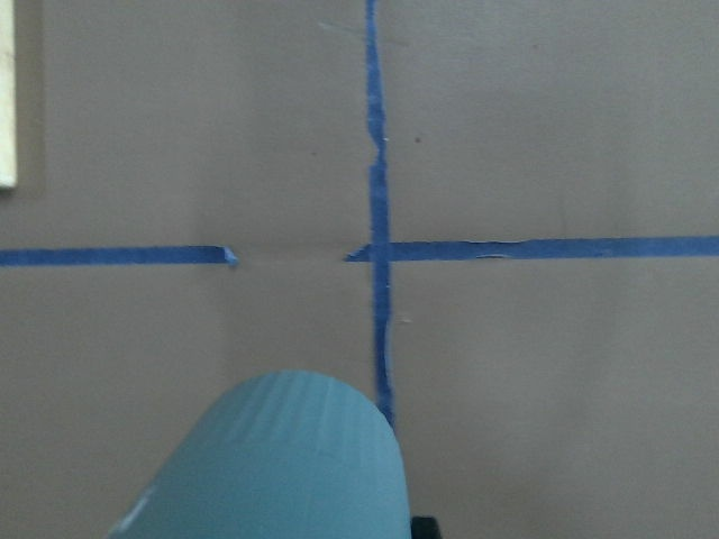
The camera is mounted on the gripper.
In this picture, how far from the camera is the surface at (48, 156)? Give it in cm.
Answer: ~29.4 cm
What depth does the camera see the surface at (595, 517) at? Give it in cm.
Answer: ~27.1 cm
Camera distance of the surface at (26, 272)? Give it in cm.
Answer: ~30.1 cm
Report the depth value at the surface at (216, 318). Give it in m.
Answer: ~0.289 m
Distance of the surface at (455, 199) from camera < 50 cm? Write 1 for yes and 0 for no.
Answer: 1
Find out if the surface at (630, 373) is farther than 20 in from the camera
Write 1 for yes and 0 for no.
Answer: 0
